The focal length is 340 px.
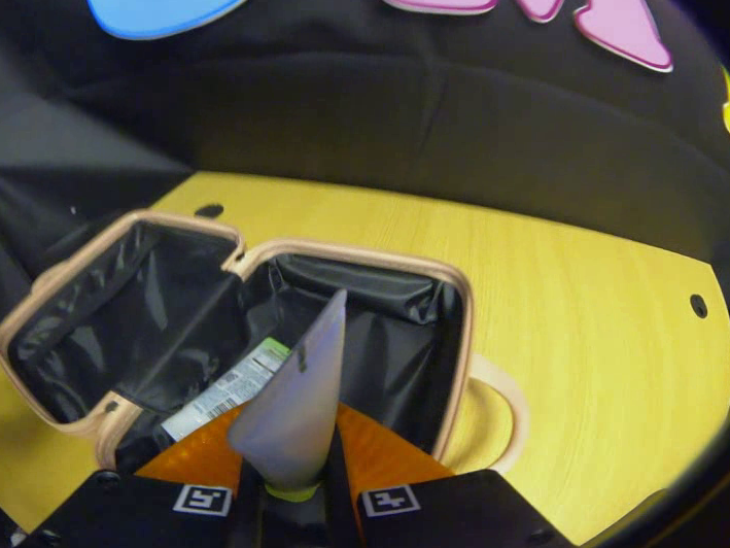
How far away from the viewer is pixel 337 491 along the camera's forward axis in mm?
75

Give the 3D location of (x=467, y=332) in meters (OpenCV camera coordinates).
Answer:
(0.084, 0.052, 0.253)

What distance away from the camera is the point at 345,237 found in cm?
45.1

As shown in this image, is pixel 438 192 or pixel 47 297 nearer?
pixel 47 297

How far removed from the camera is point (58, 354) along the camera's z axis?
0.734ft

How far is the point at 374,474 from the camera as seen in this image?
85mm

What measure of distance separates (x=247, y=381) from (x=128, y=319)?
0.149 m

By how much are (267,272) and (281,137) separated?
0.243 m

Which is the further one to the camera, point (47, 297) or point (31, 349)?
point (47, 297)

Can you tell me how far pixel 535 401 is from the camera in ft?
0.897

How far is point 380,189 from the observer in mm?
513

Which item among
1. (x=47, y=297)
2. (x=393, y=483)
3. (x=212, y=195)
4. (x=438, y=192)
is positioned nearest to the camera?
(x=393, y=483)

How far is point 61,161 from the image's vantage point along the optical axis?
16.78 inches

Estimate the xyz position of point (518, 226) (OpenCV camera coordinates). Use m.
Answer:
(0.241, -0.078, 0.471)

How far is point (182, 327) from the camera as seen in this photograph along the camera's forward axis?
25.3 cm

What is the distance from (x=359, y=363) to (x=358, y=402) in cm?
4.4

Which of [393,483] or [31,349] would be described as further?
[31,349]

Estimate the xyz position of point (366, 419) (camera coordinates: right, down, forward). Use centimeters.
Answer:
(0.3, 6.6, 12.3)

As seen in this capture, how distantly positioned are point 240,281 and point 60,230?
1.938ft

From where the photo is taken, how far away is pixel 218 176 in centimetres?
59.6

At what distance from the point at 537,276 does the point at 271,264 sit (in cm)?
33.6

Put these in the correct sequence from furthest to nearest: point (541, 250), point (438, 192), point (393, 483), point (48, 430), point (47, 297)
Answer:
1. point (438, 192)
2. point (541, 250)
3. point (47, 297)
4. point (48, 430)
5. point (393, 483)

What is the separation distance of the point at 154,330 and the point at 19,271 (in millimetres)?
560
